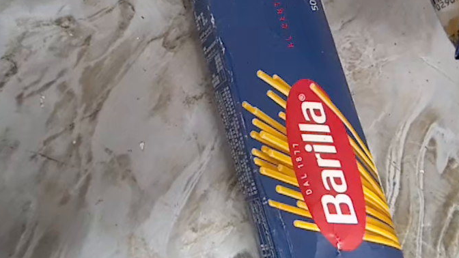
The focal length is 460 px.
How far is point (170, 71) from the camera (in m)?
0.269
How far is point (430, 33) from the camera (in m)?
0.311
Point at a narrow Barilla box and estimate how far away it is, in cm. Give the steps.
Pixel: (314, 191)
Endpoints: (252, 216), (378, 181)
Size in pixels = √((378 − 252)² + (216 − 181)²) = 131 px
Actual size ≈ 6.7 cm
Depth = focal length × actual size ÷ size in pixels = 460 × 6.7 ÷ 131 = 23.5 cm
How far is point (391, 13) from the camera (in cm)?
30.8
